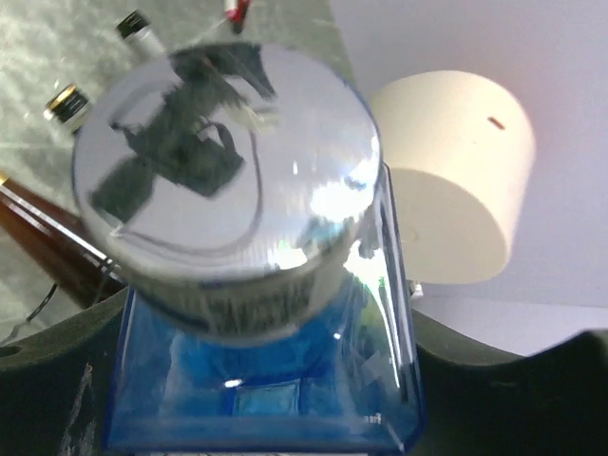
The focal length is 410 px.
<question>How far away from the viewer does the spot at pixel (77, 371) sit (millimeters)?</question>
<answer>66 mm.</answer>
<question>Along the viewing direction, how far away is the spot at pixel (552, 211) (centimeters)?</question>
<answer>62.7 cm.</answer>
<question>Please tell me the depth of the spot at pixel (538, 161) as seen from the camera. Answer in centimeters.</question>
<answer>60.7 cm.</answer>
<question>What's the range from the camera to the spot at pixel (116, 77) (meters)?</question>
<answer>0.393 m.</answer>
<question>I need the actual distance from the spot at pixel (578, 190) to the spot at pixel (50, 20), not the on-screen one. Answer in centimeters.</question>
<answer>66.8 cm.</answer>
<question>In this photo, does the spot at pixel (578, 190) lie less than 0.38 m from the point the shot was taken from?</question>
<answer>Nope.</answer>
